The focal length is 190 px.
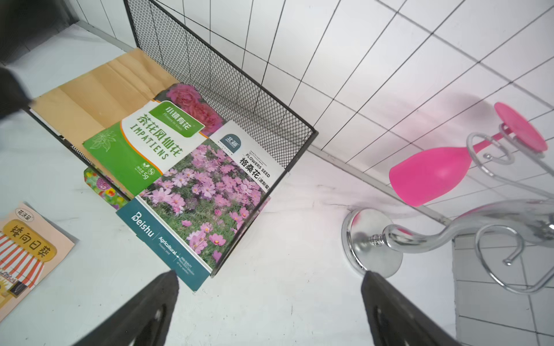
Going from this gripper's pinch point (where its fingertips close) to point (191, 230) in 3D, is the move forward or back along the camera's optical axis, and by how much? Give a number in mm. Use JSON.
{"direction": "forward", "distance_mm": 122}

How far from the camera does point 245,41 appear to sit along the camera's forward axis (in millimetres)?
387

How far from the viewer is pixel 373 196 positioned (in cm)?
51.7

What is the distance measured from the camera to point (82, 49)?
466mm

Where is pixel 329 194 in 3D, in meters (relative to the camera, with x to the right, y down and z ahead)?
(0.146, 0.048, 0.483)

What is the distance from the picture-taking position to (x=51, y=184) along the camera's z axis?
0.34 metres

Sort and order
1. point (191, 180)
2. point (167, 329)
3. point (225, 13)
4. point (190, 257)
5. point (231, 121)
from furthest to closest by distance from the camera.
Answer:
point (225, 13) → point (231, 121) → point (191, 180) → point (190, 257) → point (167, 329)

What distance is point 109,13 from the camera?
45.6 cm

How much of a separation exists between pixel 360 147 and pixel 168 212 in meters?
0.44

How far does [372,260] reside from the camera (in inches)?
16.72

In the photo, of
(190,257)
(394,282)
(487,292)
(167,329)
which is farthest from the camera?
(487,292)

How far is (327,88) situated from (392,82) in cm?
11.4

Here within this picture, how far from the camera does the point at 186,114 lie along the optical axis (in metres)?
0.27

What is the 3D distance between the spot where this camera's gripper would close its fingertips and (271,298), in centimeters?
31.6

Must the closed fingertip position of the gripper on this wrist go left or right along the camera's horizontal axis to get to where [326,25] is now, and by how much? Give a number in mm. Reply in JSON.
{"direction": "right", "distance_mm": 91}

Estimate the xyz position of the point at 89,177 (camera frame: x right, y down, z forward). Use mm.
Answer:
(-321, 7, 344)

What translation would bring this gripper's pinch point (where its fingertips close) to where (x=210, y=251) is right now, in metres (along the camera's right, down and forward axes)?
(-0.067, 0.030, 0.120)

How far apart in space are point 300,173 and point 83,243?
43.0 centimetres

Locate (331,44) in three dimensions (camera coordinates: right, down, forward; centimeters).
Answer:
(10.6, -20.8, 33.6)

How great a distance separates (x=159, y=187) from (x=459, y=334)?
0.70 m

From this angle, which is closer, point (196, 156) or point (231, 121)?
point (196, 156)

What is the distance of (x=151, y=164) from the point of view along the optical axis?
23.2 centimetres

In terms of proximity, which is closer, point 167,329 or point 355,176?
point 167,329

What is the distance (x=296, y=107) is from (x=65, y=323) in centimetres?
53.3

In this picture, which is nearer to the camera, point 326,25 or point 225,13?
point 326,25

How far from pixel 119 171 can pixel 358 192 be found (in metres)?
0.50

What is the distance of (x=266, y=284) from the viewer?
0.37m
